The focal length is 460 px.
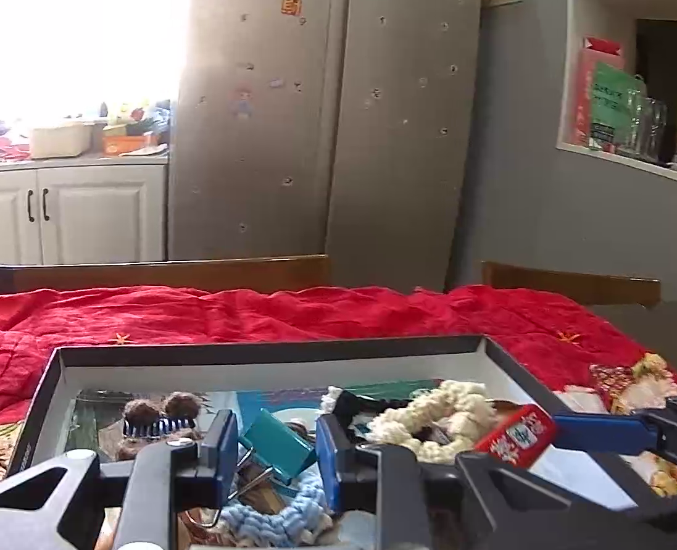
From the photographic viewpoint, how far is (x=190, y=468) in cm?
9.4

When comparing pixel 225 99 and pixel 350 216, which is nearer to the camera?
pixel 225 99

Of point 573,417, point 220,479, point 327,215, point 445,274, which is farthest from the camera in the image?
point 445,274

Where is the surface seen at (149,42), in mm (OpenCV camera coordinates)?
(-760, -1009, 1653)

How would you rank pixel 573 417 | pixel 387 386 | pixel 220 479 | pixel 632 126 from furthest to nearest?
pixel 632 126
pixel 387 386
pixel 573 417
pixel 220 479

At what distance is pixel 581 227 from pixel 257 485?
3.870ft

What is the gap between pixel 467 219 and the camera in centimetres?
154.6

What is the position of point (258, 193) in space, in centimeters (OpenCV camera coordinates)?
(-21.7, -22.6, 123.9)

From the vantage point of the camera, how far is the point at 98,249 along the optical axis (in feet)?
4.744

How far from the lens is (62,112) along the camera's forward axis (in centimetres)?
155.6

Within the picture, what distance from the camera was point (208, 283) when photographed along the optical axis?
0.536 metres

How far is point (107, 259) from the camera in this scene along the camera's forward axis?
4.823 feet

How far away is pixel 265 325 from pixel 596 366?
13.03 inches

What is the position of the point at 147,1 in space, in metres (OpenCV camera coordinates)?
(-0.763, -1.194, 1.588)

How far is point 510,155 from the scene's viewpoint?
135.2 centimetres

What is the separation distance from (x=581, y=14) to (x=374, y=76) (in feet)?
2.193

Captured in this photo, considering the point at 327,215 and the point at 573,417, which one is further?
the point at 327,215

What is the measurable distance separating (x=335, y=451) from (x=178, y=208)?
1.174 meters

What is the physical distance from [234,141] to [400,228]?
573 mm

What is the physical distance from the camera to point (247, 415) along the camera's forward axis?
26.9cm

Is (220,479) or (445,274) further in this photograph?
(445,274)

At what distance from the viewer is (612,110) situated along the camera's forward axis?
3.284 ft

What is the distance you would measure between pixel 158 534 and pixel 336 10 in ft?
4.378
